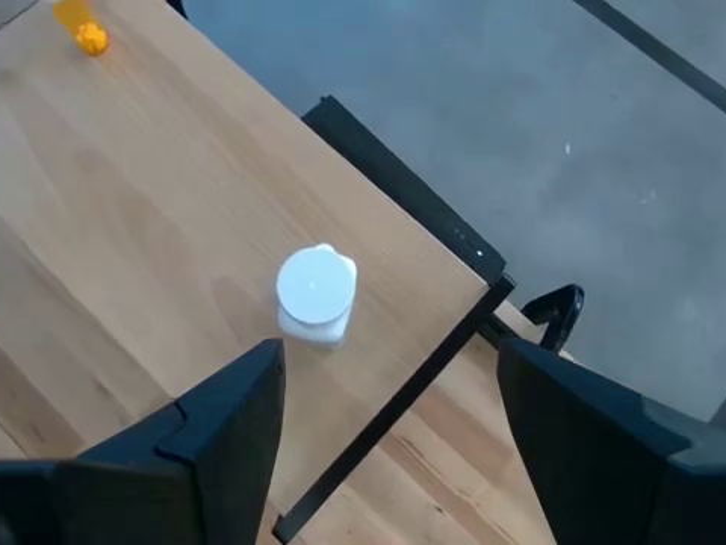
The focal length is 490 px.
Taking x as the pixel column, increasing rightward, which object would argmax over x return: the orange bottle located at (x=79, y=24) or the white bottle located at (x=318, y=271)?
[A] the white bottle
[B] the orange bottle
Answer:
A
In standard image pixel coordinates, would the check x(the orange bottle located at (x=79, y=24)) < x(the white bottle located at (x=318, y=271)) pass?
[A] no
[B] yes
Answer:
B
